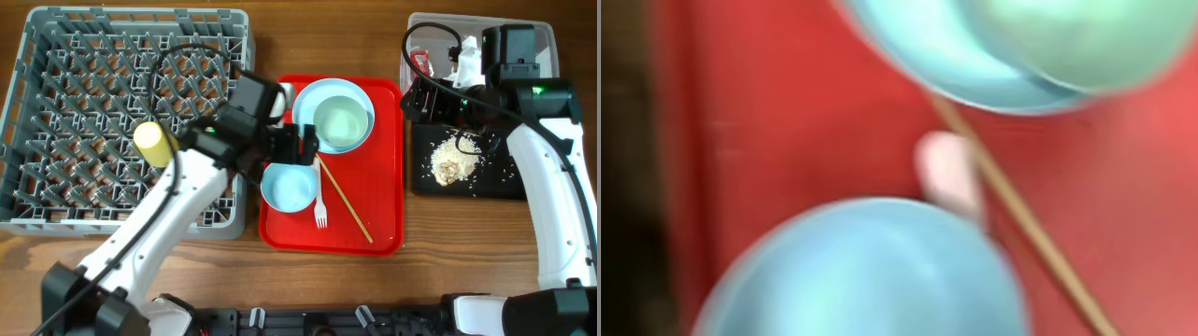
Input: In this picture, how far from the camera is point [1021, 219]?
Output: Along the camera's viewing axis, point [1021, 219] is 289 mm out.
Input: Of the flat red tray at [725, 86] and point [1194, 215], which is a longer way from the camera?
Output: Comparing point [1194, 215] and the flat red tray at [725, 86], the more distant object is point [1194, 215].
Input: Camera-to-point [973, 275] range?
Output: The image puts point [973, 275] at a depth of 254 mm.
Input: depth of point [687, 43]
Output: Point [687, 43] lies at roughly 243 mm from the camera.
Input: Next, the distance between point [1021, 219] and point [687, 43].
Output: From point [1021, 219] to point [687, 43] it is 158 mm.
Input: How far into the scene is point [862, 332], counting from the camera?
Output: The estimated depth of point [862, 332] from the camera is 271 mm.
